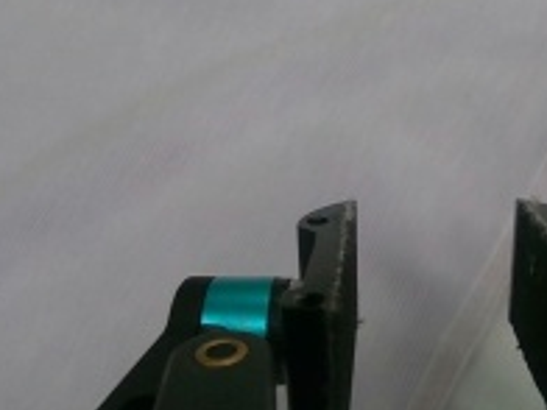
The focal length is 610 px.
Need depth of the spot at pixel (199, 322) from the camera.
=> approximately 8.0 cm
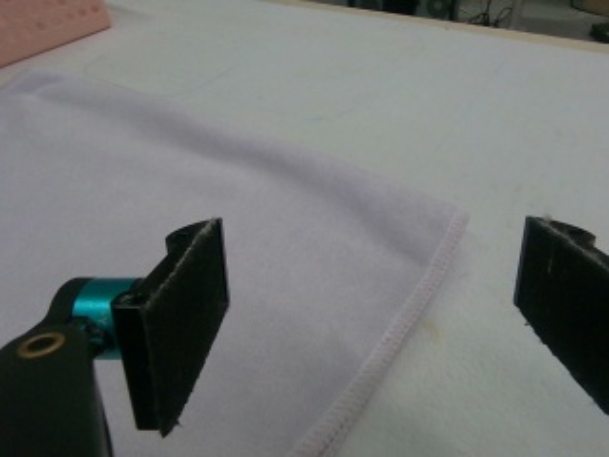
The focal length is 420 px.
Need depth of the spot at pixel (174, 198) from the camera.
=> approximately 24.5 cm
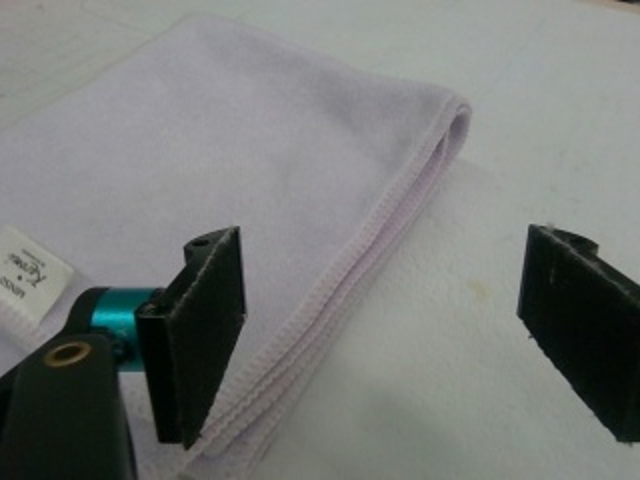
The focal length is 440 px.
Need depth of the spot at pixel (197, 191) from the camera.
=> approximately 21.5 cm
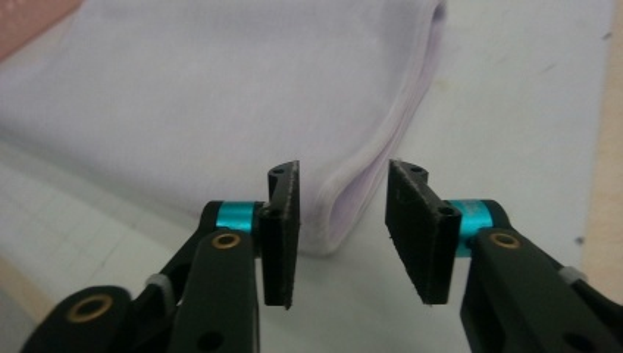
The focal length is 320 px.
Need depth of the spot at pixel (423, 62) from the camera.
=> approximately 19.3 cm
